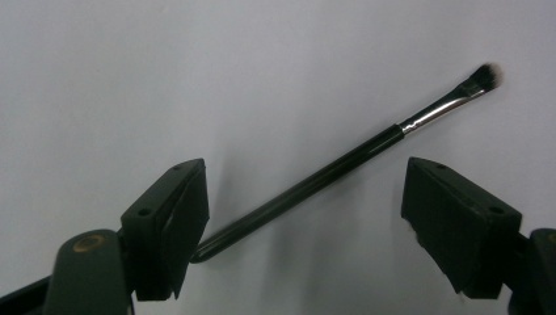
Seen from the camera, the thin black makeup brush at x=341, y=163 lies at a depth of 12.0 cm.
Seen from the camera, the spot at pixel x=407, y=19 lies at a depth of 12.9 cm.
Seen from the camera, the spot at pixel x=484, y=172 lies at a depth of 12.5 cm.
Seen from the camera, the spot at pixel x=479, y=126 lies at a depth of 12.6 cm.
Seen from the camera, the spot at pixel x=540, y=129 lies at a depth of 12.7 cm.
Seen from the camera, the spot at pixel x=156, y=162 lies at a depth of 12.4 cm.
